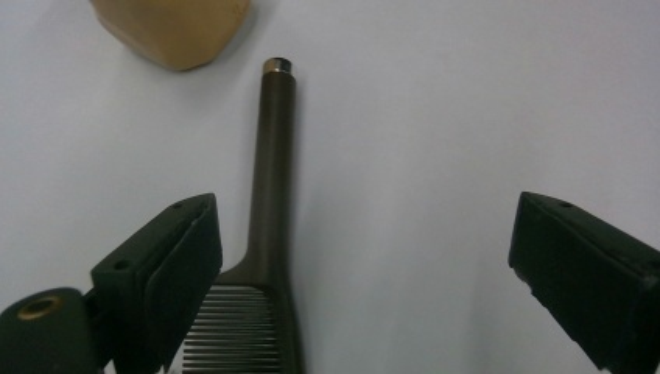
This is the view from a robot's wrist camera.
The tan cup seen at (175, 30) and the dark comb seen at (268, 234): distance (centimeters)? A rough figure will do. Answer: ~11 cm
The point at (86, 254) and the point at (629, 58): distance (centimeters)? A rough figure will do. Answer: ~32 cm
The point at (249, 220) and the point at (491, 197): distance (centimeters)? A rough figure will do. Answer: ~12 cm
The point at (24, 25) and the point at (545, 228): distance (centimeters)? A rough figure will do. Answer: ~29 cm
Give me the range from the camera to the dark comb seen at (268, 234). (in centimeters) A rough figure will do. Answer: ~15 cm
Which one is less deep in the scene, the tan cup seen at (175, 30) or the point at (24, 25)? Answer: The tan cup seen at (175, 30)
